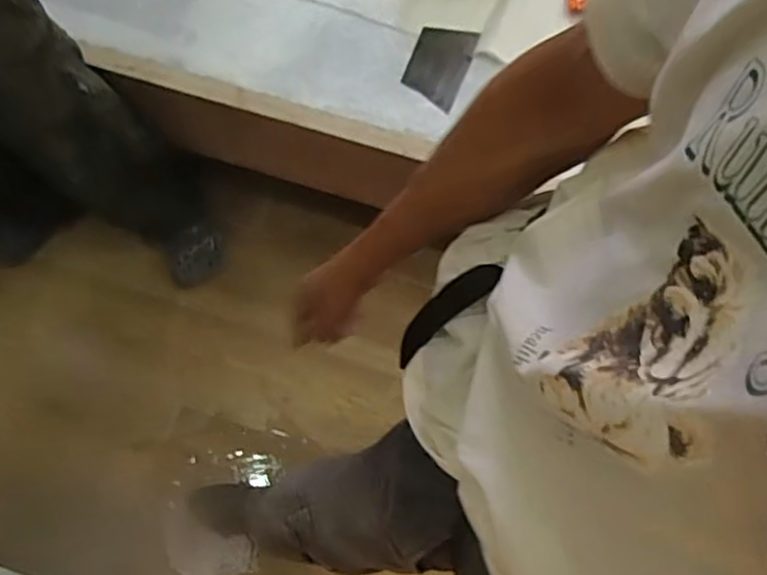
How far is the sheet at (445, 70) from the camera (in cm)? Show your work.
Edges: (476, 33), (442, 111)
Real span ≈ 14.2 cm
Span in pixels = sqrt((476 - 442)^2 + (111 - 33)^2) = 85 px
Focal length ≈ 660 px
Depth = focal length * real span / span in pixels = 660 * 14.2 / 85 = 110.3 cm
